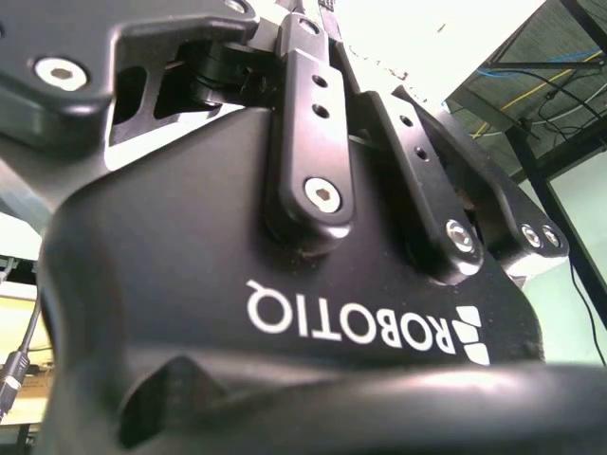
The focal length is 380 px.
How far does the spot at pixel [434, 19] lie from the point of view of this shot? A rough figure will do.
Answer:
Roughly 238 mm.
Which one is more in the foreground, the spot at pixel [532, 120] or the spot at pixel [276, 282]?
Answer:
The spot at pixel [276, 282] is closer to the camera.
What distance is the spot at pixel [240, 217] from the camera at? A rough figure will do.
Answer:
That's 71 mm.
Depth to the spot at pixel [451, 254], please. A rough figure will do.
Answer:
Estimated at 80 mm.
